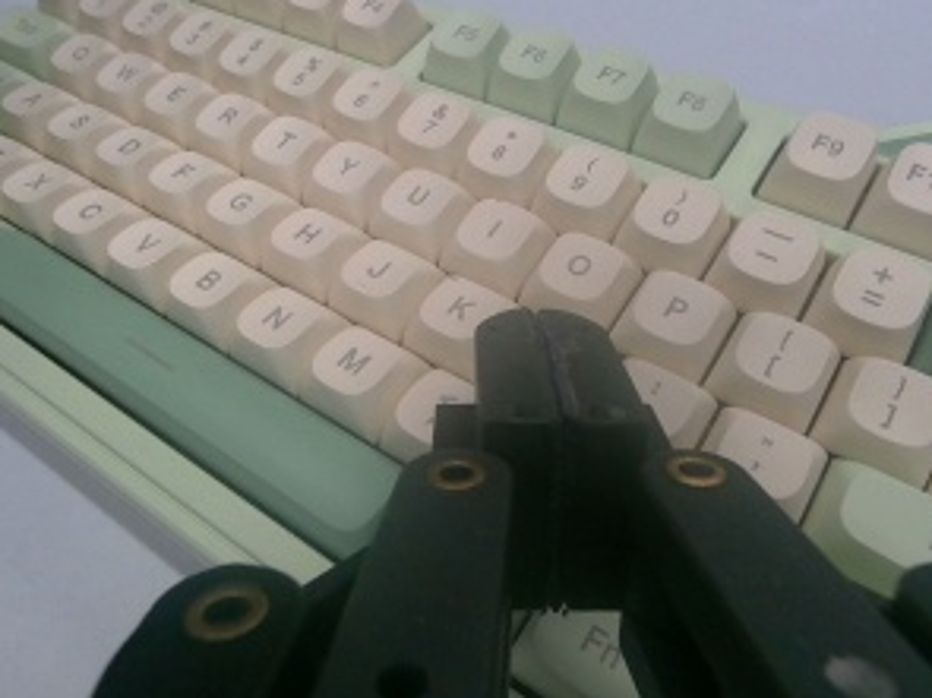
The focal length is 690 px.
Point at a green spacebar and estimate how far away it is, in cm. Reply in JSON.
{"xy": [308, 472], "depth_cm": 11.2}
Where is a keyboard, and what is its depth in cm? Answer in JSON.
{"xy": [200, 206], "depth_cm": 14.6}
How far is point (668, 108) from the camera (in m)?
0.141
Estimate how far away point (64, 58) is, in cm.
17.9
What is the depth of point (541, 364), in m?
0.090
